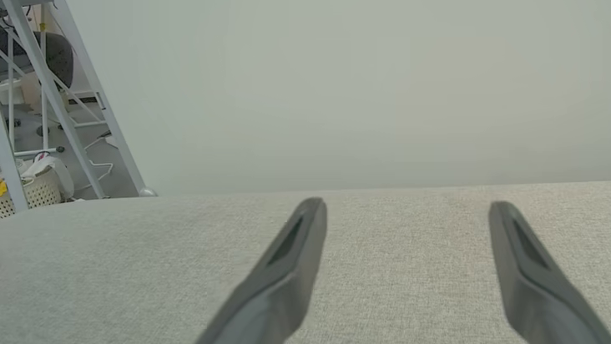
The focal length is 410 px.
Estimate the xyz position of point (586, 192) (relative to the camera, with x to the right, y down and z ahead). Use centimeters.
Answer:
(27.5, 2.0, 36.1)

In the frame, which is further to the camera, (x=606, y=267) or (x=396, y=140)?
(x=396, y=140)

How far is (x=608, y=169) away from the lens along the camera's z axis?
1.675ft

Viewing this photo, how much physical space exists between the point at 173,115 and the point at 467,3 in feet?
1.752

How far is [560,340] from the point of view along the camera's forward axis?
6.2cm

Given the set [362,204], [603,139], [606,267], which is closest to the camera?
[606,267]

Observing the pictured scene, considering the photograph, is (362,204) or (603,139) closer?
(362,204)

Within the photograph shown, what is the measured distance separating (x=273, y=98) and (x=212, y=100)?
0.378 ft

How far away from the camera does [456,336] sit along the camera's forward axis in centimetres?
24.4

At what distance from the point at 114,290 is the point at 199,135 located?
441 mm

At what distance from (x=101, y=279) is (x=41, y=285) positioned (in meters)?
0.061

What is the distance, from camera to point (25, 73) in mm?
2317

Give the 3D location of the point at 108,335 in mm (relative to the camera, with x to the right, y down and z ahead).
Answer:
(-140, 118, 329)

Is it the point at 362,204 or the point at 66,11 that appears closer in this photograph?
the point at 362,204

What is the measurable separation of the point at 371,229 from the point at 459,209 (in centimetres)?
8.8

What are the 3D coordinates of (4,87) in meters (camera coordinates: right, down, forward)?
(-1.499, -0.430, 2.383)

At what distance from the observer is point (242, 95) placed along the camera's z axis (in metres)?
0.710

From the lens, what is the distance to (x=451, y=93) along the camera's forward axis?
1.839 ft

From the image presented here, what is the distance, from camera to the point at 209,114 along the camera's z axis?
755 mm

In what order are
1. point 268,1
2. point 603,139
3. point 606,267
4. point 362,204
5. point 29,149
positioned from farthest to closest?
point 29,149 → point 268,1 → point 603,139 → point 362,204 → point 606,267

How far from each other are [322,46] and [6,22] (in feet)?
7.152

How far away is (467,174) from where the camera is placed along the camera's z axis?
23.74 inches

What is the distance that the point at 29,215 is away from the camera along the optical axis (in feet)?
2.036
